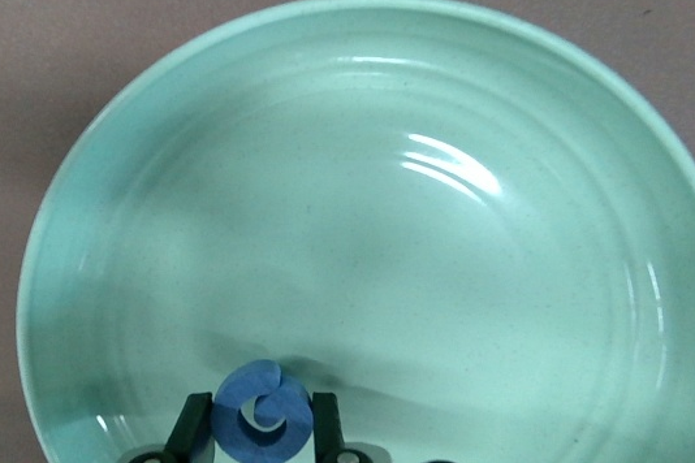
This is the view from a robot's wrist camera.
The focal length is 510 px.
Looking at the picture, what's the actual width of the small blue round letter? A rough figure will do.
Answer: 3 cm
Checking: how far is the small blue round letter from my camera right now? A rough figure will do.
Answer: 15 cm
What's the depth of the pale green plate in this frame? A rough figure will do.
Answer: 15 cm
Distance, the pale green plate located at column 368, row 275 to the small blue round letter located at column 262, row 415? A rough figure will do.
Answer: 5 cm
